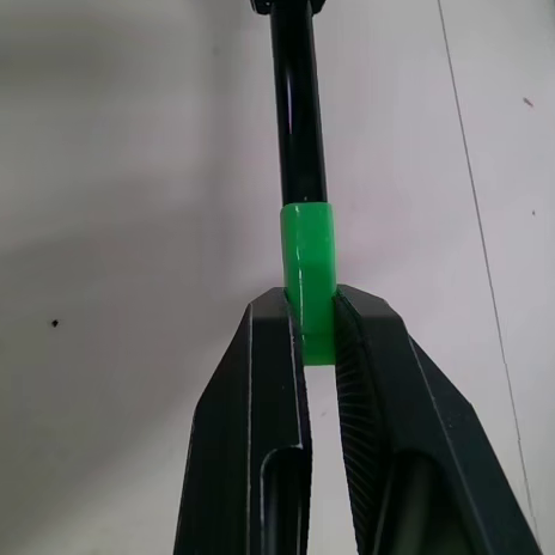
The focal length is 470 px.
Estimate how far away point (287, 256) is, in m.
0.098
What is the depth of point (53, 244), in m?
0.122
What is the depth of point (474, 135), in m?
0.260
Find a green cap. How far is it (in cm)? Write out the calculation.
Location: (309, 262)
Endpoints: (306, 202), (313, 365)
Size in pixels = √((313 - 306)² + (365 - 202)²) = 163 px
True size ≈ 3.3 cm
Distance from the camera = focal length · true size / size in pixels = 470 · 3.3 / 163 = 9.5 cm
